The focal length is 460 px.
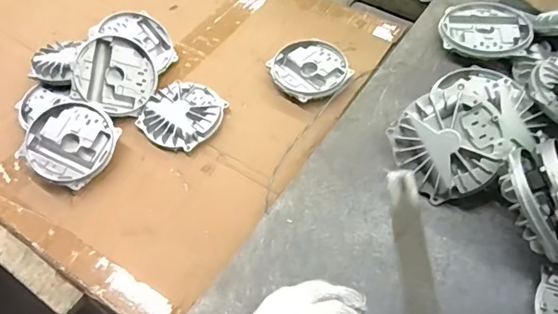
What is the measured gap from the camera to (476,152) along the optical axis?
455 mm

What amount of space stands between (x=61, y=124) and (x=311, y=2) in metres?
0.445

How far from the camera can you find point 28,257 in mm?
539

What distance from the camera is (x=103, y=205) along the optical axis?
0.568 meters

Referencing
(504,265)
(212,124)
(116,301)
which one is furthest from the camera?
(212,124)

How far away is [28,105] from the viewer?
64.3 centimetres

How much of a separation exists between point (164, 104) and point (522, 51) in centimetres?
46.7

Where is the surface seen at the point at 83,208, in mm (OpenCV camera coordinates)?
(-244, 64, 568)

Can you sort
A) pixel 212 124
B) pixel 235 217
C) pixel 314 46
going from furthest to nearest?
pixel 314 46 → pixel 212 124 → pixel 235 217

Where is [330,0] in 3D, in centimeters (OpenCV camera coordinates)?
(8.8, -26.9, 78.3)

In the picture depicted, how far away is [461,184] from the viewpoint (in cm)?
45.1

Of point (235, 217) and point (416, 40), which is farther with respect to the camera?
point (416, 40)

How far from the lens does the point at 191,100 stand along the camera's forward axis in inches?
25.23

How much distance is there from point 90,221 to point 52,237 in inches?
1.82

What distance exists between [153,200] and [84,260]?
104 mm

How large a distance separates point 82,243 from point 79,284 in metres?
0.052

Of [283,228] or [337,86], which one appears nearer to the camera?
[283,228]

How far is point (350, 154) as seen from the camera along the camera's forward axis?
1.667 ft

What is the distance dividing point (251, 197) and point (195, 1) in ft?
1.364

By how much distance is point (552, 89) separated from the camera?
0.478 metres

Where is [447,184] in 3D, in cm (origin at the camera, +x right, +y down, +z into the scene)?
(16.8, 2.8, 45.4)

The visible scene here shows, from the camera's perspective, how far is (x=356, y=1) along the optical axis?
789mm
